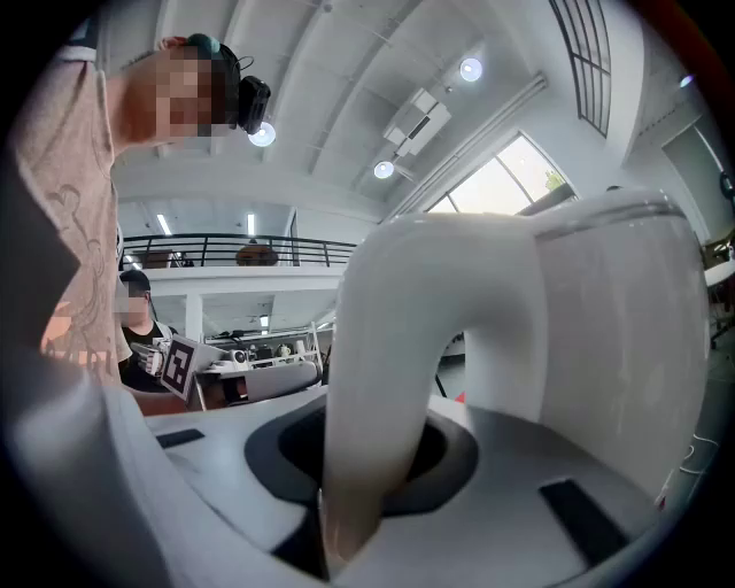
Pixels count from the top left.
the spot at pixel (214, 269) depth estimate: 6.9 feet
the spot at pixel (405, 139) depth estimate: 9.1 feet
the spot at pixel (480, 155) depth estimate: 8.9 feet
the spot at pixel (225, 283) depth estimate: 7.2 feet
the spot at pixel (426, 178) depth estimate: 11.4 feet
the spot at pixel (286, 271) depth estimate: 9.0 feet
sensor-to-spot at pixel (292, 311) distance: 12.6 feet
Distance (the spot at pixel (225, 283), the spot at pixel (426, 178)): 14.7 feet
